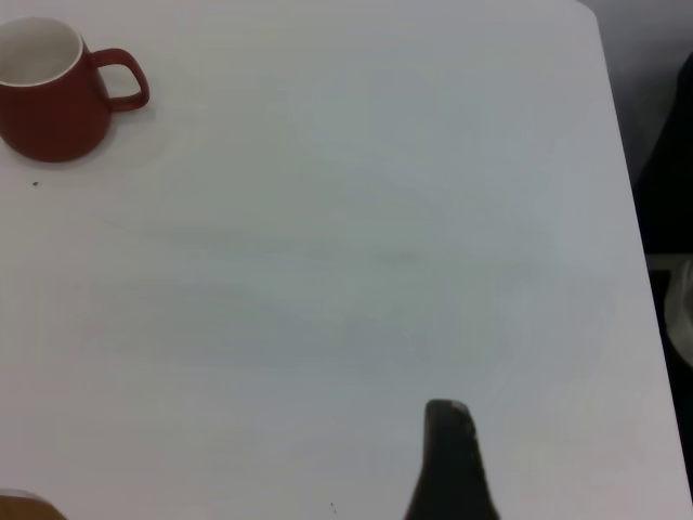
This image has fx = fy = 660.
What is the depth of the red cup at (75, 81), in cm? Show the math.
Physical size ≈ 10.1 cm
Edges: (75, 30), (75, 158)
Size in the image = 158 − 30 = 128 px
Distance = focal length × physical size / size in the image = 660 × 10.1 / 128 = 52.1 cm
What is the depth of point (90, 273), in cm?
51.1
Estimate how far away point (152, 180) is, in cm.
55.9
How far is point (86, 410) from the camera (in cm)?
45.8
